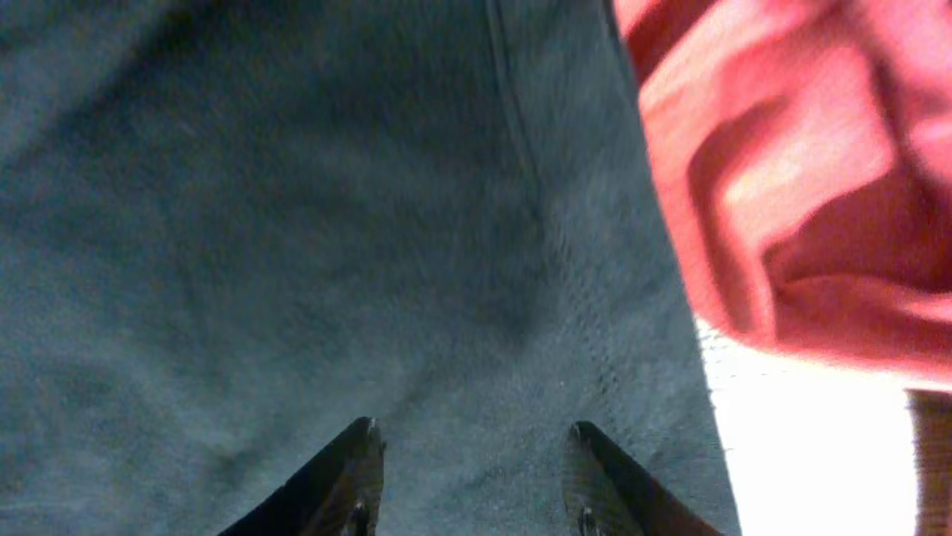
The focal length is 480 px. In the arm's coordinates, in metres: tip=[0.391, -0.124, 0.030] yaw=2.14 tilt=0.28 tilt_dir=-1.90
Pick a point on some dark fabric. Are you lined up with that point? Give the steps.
Dark fabric: at (332, 225)
Going straight down, the gripper lands at: (496, 365)
Gap right in the image: about -0.047 m
Gap up in the image: about 0.036 m
Image right, in the arm's axes = (cos(yaw), sin(yaw)) = (cos(2.14), sin(2.14)) = (-0.539, 0.842)
Image up, in the arm's axes = (-sin(yaw), cos(yaw)) = (-0.842, -0.539)
Move = gap right * image right + gap up * image up = -0.047 * (-0.539, 0.842) + 0.036 * (-0.842, -0.539) = (-0.005, -0.059) m
New position = tip + move = (0.391, -0.124) + (-0.005, -0.059) = (0.386, -0.183) m
Length of the move = sqrt((-0.005)^2 + (-0.059)^2) = 0.059 m
Lined up (within 0.02 m)? 0.059 >= 0.02, so no
